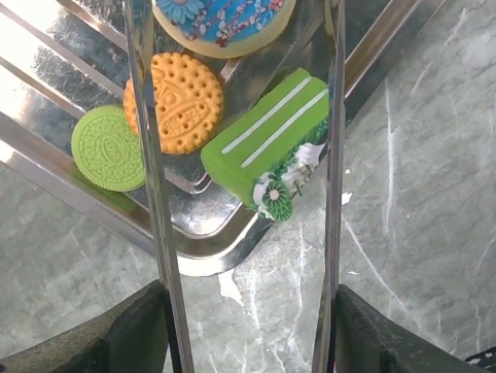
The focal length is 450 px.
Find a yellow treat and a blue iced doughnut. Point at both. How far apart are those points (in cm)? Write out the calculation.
Yellow treat: pixel (188, 97), depth ≈ 21.7 cm
Blue iced doughnut: pixel (225, 22), depth ≈ 18.8 cm
Difference in the image plane ≈ 3.1 cm
Depth difference = 21.7 − 18.8 = 2.9 cm
Total distance = √(difference in the image plane² + depth difference²) = √(3.1² + 2.9²) = 4.2 cm
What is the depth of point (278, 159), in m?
0.200
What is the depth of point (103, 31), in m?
0.221
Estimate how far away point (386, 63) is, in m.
0.217
